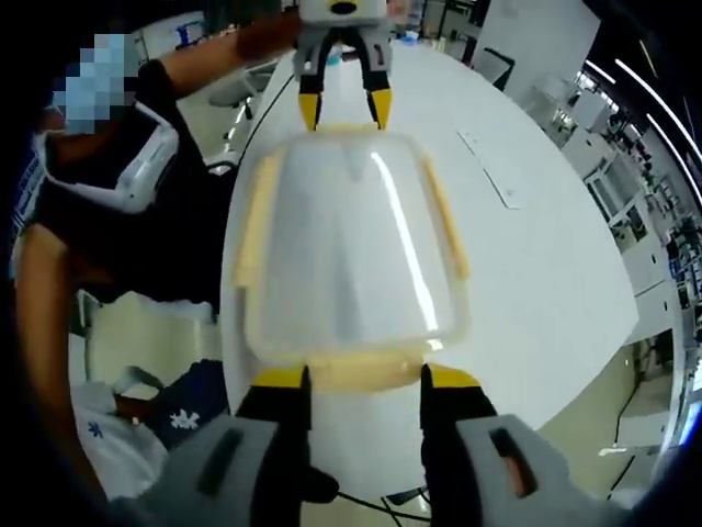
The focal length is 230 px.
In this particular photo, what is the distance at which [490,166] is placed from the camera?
49.1 cm

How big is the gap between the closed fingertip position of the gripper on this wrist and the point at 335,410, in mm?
197

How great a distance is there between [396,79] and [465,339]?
93.1cm

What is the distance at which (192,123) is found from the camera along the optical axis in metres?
1.689

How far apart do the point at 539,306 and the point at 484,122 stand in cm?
63.7

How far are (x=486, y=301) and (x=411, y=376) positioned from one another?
283 millimetres

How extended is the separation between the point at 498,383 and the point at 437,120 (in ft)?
2.219

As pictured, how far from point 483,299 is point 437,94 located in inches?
30.20

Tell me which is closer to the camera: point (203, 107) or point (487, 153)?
point (487, 153)

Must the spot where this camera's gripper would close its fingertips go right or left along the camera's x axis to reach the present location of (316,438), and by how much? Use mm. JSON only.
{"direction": "left", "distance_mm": 74}

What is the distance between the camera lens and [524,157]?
54.7 cm

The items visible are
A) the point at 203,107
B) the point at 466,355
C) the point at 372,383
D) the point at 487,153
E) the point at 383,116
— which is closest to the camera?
the point at 372,383

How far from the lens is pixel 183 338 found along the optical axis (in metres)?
0.923

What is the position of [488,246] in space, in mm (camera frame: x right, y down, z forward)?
(234, -37, 385)

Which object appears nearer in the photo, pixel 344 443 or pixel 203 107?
pixel 344 443

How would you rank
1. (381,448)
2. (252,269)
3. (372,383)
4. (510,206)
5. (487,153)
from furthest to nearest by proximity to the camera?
(487,153) → (510,206) → (381,448) → (252,269) → (372,383)

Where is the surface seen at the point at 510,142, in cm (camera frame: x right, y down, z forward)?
(49.3, -41.6, 57.5)

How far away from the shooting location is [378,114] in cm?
19.3

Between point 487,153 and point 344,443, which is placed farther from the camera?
point 487,153

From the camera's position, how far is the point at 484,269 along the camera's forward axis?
365 mm

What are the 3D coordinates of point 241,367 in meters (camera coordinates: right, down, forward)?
(-0.172, 0.143, 0.273)

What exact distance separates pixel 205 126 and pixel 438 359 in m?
2.694

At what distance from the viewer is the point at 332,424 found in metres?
0.254

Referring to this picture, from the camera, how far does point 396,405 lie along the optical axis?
27.0cm

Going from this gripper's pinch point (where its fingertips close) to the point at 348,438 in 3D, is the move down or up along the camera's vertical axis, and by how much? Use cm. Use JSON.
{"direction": "down", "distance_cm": 17.5}

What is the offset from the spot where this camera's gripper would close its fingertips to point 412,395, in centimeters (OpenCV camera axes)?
(5.7, 12.2, 14.9)

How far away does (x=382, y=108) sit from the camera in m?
0.189
